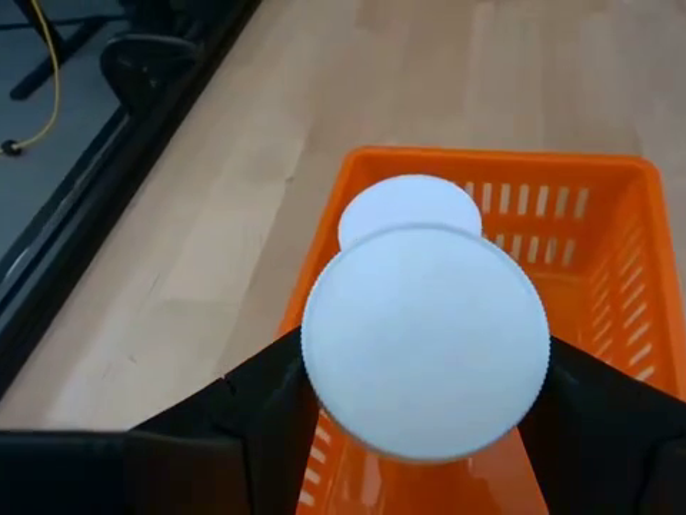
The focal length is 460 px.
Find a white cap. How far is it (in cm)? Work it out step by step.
Pixel: (428, 334)
Endpoints: (320, 400), (529, 284)
Apparent size = sqrt((529 - 320)^2 + (400 - 284)^2) = 239 px
True size ≈ 4.8 cm
Depth = focal length * true size / apparent size = 460 * 4.8 / 239 = 9.2 cm
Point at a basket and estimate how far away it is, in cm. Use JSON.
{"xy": [570, 206], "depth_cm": 17.8}
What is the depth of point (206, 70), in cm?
34.7
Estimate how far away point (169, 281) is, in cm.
23.6
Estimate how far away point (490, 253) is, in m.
0.099
